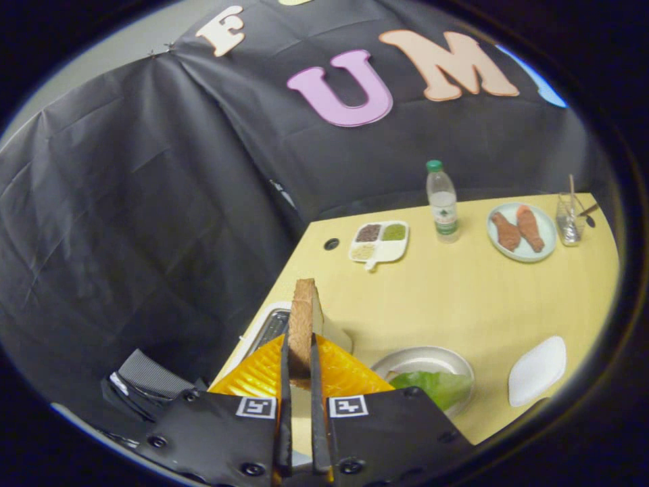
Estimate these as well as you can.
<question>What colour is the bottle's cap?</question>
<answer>Green</answer>
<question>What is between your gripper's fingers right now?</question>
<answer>A slice of what looks like bread</answer>
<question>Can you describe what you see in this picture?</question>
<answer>A gripper holds a brown slice that looks like bread above a light yellow table set with plates of food, a bottle and a divided dish, with black sheeting and large colourful letters behind.</answer>
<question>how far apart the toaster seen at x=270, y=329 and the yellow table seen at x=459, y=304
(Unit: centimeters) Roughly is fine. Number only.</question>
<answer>37</answer>
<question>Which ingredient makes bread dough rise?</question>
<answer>Yeast</answer>
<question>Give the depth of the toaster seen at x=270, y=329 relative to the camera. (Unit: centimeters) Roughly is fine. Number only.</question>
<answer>33</answer>
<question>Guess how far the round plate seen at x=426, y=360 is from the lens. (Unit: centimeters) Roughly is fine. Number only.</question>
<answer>30</answer>
